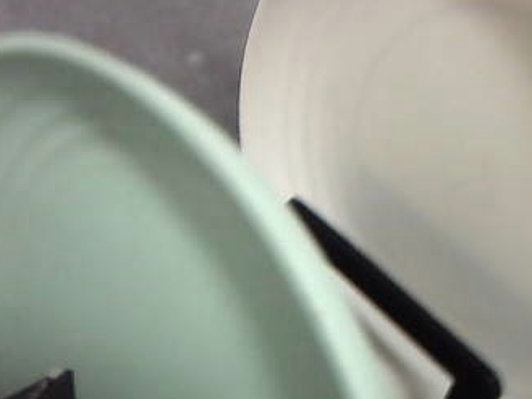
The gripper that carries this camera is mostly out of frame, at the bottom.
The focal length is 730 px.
<question>Robot, is the rack prong @ x=434, y=354 under 40 cm from your finger tips? Write 1 for yes and 0 for no.</question>
<answer>1</answer>
<question>Looking at the image, how far left or right of the fingertips is the green plate @ x=120, y=340?</question>
<answer>left 6 cm</answer>
<question>Would the gripper still be short of the green plate @ x=120, y=340 after advancing 5 cm in the direction it points? Write 1 for yes and 0 for no.</question>
<answer>1</answer>
